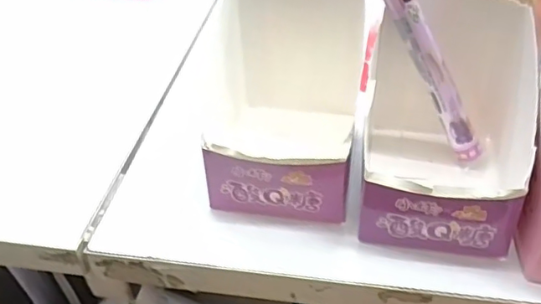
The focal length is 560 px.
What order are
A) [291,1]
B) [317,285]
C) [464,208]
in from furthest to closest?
[291,1], [317,285], [464,208]

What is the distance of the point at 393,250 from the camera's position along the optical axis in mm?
311

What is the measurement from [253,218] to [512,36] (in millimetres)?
189

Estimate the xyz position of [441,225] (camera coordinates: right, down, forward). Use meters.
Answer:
(0.089, 0.039, 0.287)

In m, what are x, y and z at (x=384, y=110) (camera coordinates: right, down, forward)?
(0.080, -0.029, 0.387)

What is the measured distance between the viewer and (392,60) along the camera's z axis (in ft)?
1.23

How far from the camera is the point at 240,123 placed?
38.4 centimetres

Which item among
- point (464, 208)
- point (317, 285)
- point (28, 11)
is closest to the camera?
point (464, 208)

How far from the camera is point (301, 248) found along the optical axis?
0.31m

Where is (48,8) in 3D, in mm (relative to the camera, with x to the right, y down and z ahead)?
(-292, -189, 746)

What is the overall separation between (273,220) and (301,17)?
131 mm

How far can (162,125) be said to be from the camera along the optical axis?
404 mm

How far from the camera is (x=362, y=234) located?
311 millimetres

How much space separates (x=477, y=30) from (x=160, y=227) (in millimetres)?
218

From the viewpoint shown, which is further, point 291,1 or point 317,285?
point 291,1

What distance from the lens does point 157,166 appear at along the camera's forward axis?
372 millimetres

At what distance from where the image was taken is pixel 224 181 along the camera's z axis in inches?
12.68

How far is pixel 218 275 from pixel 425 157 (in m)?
0.15

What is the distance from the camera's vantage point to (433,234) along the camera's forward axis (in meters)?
0.29

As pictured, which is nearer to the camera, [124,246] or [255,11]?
[124,246]

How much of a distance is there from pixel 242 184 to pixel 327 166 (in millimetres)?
52

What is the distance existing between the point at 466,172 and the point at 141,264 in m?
0.21

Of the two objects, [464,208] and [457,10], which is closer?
[464,208]
